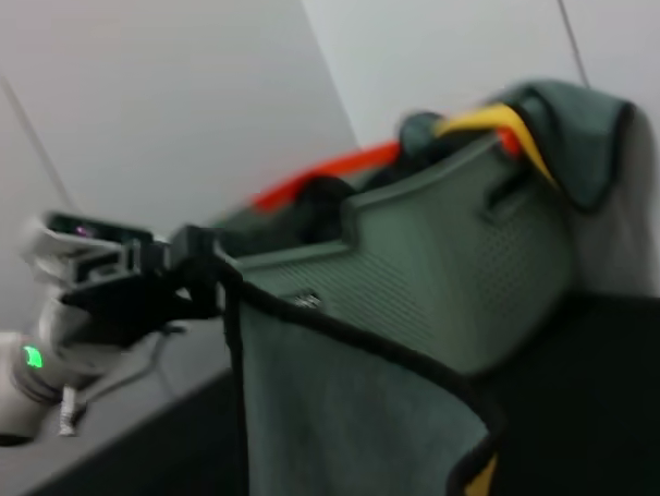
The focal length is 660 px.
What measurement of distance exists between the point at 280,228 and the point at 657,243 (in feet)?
1.27

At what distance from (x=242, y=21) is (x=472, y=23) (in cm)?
32.7

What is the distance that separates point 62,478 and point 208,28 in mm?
577

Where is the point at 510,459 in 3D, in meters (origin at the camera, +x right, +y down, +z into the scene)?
(0.129, 0.151, 0.474)

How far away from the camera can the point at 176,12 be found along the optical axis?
0.85 metres

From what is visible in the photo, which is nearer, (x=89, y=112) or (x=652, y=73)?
(x=652, y=73)

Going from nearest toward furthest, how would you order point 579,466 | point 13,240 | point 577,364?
1. point 579,466
2. point 577,364
3. point 13,240

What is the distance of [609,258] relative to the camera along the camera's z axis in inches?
27.42

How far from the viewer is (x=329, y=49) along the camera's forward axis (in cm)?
95.1

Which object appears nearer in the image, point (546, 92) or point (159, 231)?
point (546, 92)

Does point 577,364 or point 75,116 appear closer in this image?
point 577,364

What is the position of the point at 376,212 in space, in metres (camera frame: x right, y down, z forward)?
(0.039, -0.030, 0.550)

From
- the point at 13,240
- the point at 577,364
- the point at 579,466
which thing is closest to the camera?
the point at 579,466

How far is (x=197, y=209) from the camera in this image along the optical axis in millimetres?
864

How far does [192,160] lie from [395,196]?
40.5 centimetres

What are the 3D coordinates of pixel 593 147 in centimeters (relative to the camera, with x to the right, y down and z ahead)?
(24.1, -9.2, 60.6)

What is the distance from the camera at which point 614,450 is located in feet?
1.45

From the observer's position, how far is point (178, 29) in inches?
33.55

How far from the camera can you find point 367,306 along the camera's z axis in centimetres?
61.3

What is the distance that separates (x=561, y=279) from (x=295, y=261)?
27.1cm

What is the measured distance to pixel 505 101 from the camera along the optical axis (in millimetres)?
644

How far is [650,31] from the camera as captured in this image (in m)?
0.57

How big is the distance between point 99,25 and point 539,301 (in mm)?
599
